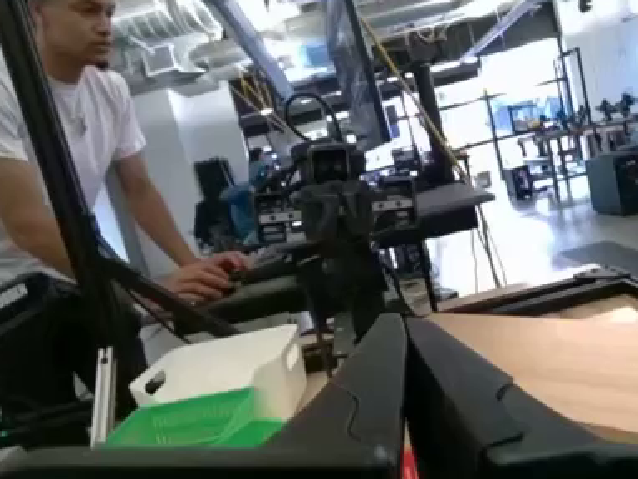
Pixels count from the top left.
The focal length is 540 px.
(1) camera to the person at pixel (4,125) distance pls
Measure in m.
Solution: 0.882
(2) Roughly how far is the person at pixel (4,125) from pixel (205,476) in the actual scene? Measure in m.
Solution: 0.997
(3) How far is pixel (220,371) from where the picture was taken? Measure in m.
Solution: 0.675
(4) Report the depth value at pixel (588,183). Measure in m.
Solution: 5.010
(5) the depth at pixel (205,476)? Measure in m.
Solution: 0.035
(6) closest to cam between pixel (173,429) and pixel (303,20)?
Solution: pixel (173,429)
